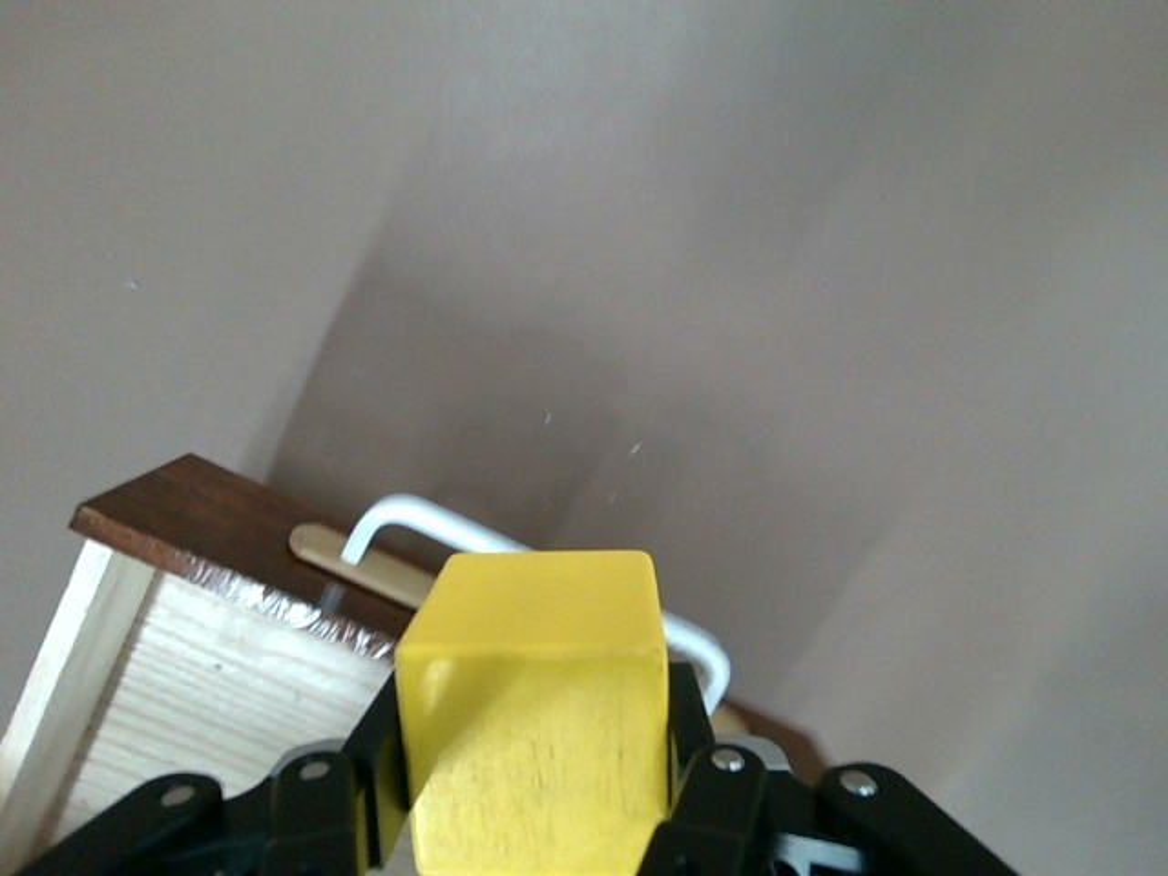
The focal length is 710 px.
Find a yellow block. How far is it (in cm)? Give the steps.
Pixel: (533, 665)
Edge pixels: (400, 713), (667, 713)
Size in pixels = 667 - 400 = 267 px
True size ≈ 4.8 cm
Depth = focal length × true size / size in pixels = 710 × 4.8 / 267 = 12.8 cm
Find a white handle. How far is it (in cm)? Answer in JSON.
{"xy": [411, 511], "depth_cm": 27.0}
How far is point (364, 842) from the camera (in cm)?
11.2
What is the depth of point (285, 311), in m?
0.39
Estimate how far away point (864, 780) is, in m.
0.10
